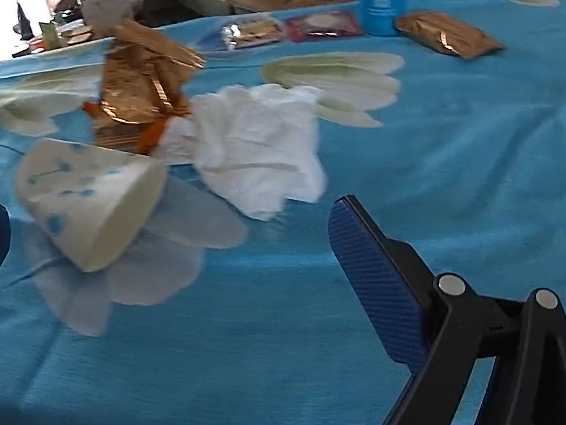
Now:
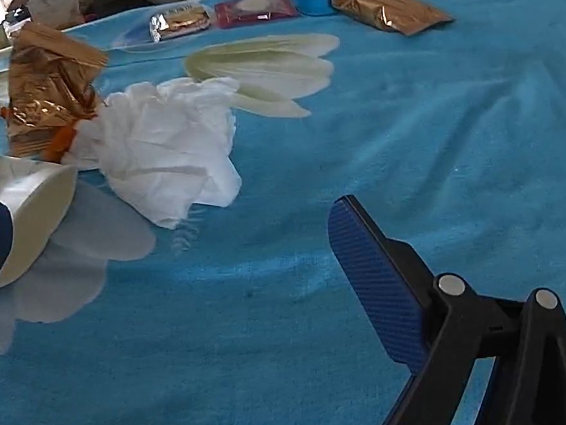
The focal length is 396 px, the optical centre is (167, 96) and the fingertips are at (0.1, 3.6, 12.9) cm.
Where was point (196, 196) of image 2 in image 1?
[290, 191]
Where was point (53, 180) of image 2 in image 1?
[148, 172]
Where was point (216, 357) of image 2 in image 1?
[312, 334]
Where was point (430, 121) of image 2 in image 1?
[487, 136]
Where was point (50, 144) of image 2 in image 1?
[137, 139]
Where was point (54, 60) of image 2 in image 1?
[152, 58]
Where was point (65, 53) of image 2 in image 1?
[163, 51]
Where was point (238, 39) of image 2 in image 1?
[310, 53]
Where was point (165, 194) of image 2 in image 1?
[262, 188]
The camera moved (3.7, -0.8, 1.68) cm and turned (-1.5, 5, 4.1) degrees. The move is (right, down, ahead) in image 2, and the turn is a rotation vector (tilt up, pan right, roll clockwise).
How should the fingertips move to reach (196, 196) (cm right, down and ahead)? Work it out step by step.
Same point in image 1: (290, 191)
Lens distortion: too large to triangulate
Estimated depth ≈ 18.9 cm
Right of the camera = (x - centre x) * depth / focal length = (196 - 167) * 18.9 / 396 = 1.4 cm
Down from the camera = (y - centre y) * depth / focal length = (196 - 96) * 18.9 / 396 = 4.8 cm
Offset = (right, down, depth) - fingertips = (1.4, 4.8, 18.9) - (0.1, 3.6, 12.9) = (1.3, 1.2, 6.0) cm
If I closed now, would that point be between the fingertips? no
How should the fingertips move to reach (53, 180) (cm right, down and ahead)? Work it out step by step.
Same point in image 1: (148, 172)
Lens distortion: too large to triangulate
Estimated depth ≈ 21.3 cm
Right of the camera ≈ -6.5 cm
Down from the camera ≈ 4.8 cm
Offset = (right, down, depth) - fingertips = (-6.5, 4.8, 21.3) - (0.1, 3.6, 12.9) = (-6.6, 1.2, 8.4) cm
If I closed now, would that point be between the fingertips? no
